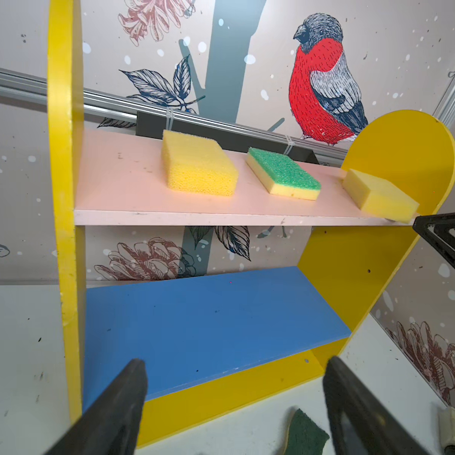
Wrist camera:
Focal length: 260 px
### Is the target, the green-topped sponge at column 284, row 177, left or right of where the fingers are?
Right.

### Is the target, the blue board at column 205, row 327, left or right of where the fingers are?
Left.

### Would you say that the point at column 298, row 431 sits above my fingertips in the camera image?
No.

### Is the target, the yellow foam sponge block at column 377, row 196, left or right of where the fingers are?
Right.

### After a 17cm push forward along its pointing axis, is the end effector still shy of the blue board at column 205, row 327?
Yes.

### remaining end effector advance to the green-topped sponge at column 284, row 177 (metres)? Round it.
0.24m.

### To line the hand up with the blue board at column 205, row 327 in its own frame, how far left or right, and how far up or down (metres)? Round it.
0.04m left, 0.27m down.

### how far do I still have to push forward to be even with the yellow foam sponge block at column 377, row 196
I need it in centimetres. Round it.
26cm.

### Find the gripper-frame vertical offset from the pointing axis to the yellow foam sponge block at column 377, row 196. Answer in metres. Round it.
0.04m down.

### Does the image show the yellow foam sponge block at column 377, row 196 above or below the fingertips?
Above.

